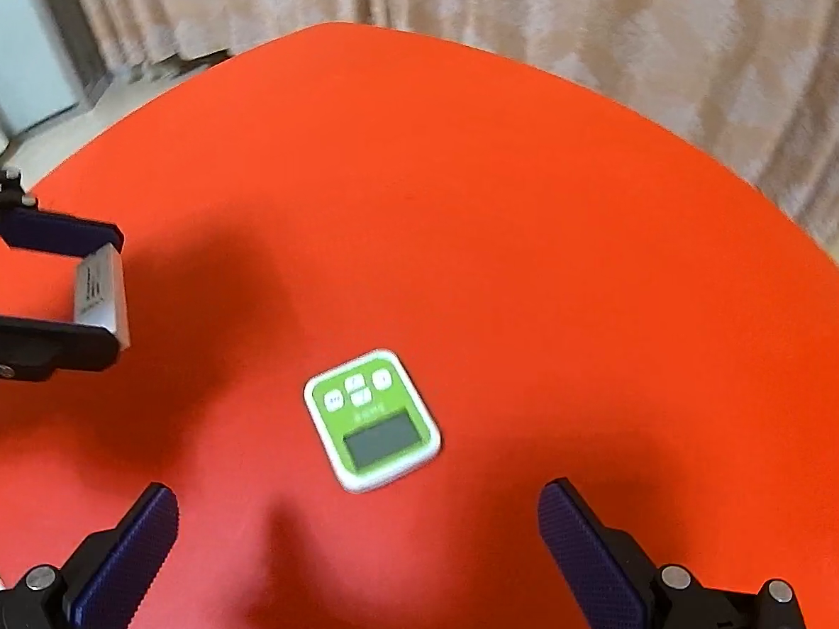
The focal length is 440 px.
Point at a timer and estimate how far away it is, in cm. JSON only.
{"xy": [371, 421], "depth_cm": 16.1}
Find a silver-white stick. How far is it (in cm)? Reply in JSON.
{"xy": [101, 288], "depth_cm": 14.5}
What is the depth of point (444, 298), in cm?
19.2
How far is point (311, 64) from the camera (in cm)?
33.3
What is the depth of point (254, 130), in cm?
28.0
